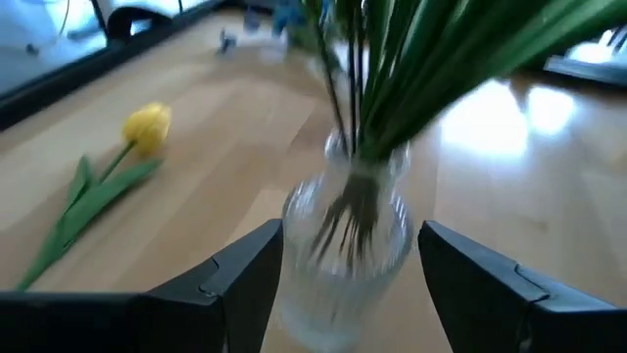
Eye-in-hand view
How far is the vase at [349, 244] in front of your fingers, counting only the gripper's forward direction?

Still 0.4 inches.

